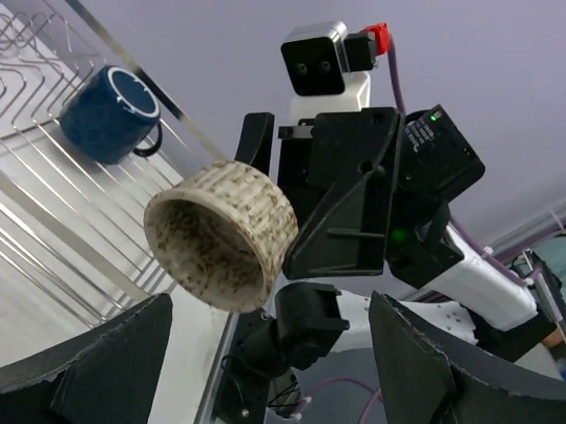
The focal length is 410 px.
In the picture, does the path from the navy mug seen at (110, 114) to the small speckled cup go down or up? down
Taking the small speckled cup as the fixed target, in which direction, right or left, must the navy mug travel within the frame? right
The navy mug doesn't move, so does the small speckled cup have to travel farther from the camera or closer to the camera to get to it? farther
